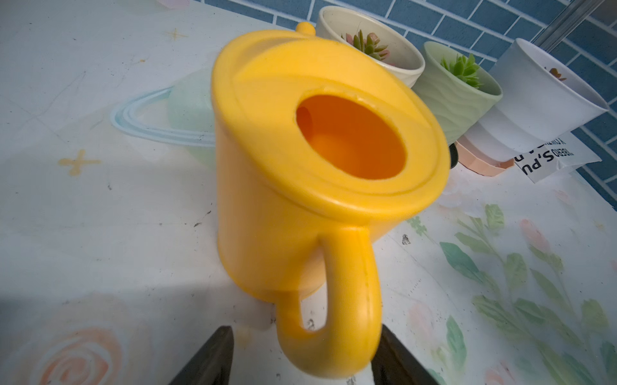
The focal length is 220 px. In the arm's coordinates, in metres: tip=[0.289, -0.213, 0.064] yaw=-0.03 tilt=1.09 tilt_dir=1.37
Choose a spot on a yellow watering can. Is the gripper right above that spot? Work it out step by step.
Yellow watering can: at (303, 213)
Going straight down, the gripper lands at: (301, 328)
Offset right in the image ~ -0.017 m
Offset up in the image ~ 0.022 m
Image right, in the arm's axes = (cos(yaw), sin(yaw)) = (cos(-0.03), sin(-0.03)) = (1.000, -0.030)
Image up, in the arm's axes = (-sin(yaw), cos(yaw)) = (0.030, 1.000)
Move = offset right * image right + offset up * image up = -0.017 * (1.000, -0.030) + 0.022 * (0.030, 1.000) = (-0.016, 0.023) m
Goal = tip + move = (0.289, -0.213) + (-0.016, 0.023) = (0.273, -0.190) m
Distance to move = sqrt((-0.016)**2 + 0.023**2) = 0.028 m
Lined up (within 0.02 m)? 0.028 >= 0.02, so no
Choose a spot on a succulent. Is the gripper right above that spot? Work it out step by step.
Succulent: at (463, 67)
Going straight down, the gripper lands at: (301, 328)
Offset right in the image ~ 0.169 m
Offset up in the image ~ 0.235 m
Image right, in the arm's axes = (cos(yaw), sin(yaw)) = (cos(-0.03), sin(-0.03)) = (1.000, -0.030)
Image up, in the arm's axes = (-sin(yaw), cos(yaw)) = (0.030, 1.000)
Move = offset right * image right + offset up * image up = 0.169 * (1.000, -0.030) + 0.235 * (0.030, 1.000) = (0.176, 0.230) m
Goal = tip + move = (0.289, -0.213) + (0.176, 0.230) = (0.465, 0.017) m
Distance to move = sqrt(0.176**2 + 0.230**2) = 0.290 m
Lined up (within 0.02 m)? 0.290 >= 0.02, so no
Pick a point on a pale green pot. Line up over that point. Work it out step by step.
Pale green pot: at (457, 103)
Going straight down, the gripper lands at: (301, 328)
Offset right in the image ~ 0.162 m
Offset up in the image ~ 0.198 m
Image right, in the arm's axes = (cos(yaw), sin(yaw)) = (cos(-0.03), sin(-0.03)) = (1.000, -0.030)
Image up, in the arm's axes = (-sin(yaw), cos(yaw)) = (0.030, 1.000)
Move = offset right * image right + offset up * image up = 0.162 * (1.000, -0.030) + 0.198 * (0.030, 1.000) = (0.168, 0.193) m
Goal = tip + move = (0.289, -0.213) + (0.168, 0.193) = (0.457, -0.020) m
Distance to move = sqrt(0.168**2 + 0.193**2) = 0.256 m
Lined up before the move (within 0.02 m)? 0.256 >= 0.02, so no
